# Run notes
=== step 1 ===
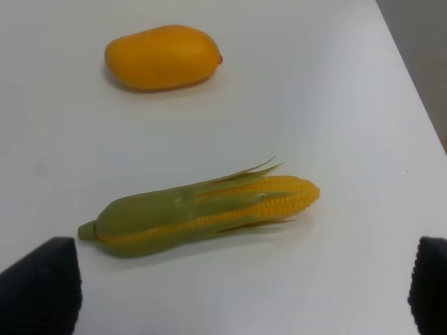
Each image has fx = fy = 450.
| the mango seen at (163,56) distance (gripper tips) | 361 mm |
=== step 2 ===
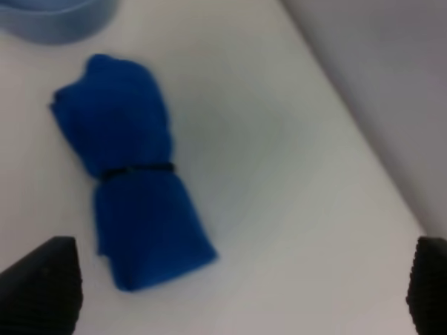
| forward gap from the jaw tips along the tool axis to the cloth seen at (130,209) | 148 mm |
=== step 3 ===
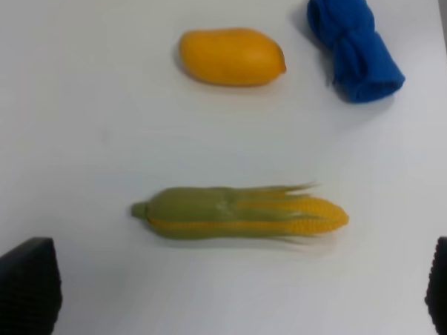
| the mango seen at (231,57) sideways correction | left: 7 mm |
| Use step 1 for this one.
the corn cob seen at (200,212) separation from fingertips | 246 mm |
